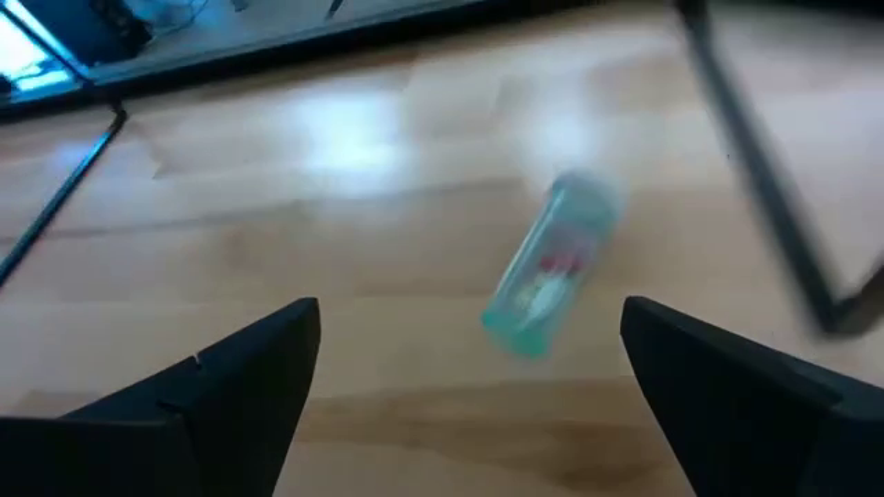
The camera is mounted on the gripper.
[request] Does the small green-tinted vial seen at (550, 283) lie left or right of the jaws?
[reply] Confirmed: right.
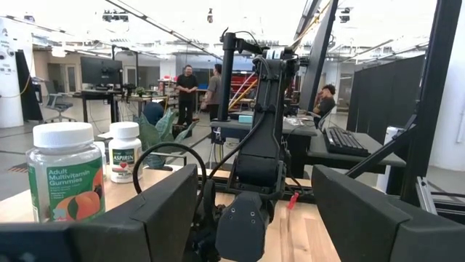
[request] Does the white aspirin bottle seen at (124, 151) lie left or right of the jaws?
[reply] Confirmed: left.
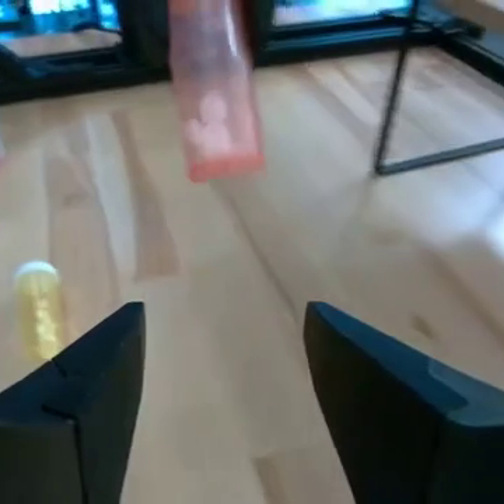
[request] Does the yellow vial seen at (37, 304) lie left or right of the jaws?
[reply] Confirmed: left.
